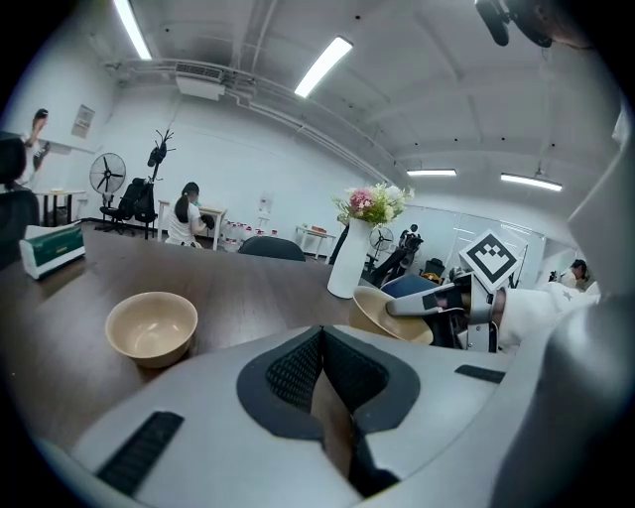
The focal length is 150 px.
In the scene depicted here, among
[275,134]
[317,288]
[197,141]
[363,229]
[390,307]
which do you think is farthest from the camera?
[275,134]

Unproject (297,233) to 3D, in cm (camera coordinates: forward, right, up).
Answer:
(341.8, -48.6, 43.6)

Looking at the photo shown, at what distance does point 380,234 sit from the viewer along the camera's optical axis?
4568 millimetres

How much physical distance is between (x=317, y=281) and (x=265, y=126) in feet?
11.555

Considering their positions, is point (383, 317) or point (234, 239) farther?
point (234, 239)

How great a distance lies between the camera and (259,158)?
2.632 metres

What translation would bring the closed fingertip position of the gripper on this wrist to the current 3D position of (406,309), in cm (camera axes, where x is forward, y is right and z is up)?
(6.9, 11.1, -2.3)

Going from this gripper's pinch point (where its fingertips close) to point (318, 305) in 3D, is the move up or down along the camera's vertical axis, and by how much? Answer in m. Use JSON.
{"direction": "down", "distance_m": 0.078}

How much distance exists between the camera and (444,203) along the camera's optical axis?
337.5cm

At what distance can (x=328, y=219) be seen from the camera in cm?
374.5

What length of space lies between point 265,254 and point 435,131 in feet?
13.759

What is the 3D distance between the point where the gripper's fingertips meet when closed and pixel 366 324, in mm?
52

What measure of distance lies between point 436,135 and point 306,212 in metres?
3.598

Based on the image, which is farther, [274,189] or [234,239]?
[274,189]

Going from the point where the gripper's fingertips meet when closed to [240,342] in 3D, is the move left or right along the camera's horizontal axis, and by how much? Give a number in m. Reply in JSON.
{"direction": "left", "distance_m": 0.124}

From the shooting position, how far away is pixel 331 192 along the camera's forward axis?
11.851 ft

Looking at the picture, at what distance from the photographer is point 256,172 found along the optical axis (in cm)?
268.9

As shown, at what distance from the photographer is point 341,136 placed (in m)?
3.148

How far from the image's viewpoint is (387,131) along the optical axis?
2.929 meters

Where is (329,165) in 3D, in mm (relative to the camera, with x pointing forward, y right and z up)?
(3386, 287, 2157)

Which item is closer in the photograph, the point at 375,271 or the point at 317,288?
the point at 317,288

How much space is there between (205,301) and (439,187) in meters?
5.380

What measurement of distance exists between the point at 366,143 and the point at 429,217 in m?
2.744

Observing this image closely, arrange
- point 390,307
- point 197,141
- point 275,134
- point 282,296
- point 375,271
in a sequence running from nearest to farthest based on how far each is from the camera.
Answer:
point 390,307 → point 282,296 → point 375,271 → point 197,141 → point 275,134

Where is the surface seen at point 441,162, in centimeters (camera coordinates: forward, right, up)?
(304.4, 335.4, 247.4)

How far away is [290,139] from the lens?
9.142ft

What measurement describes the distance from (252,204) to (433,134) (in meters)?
4.328
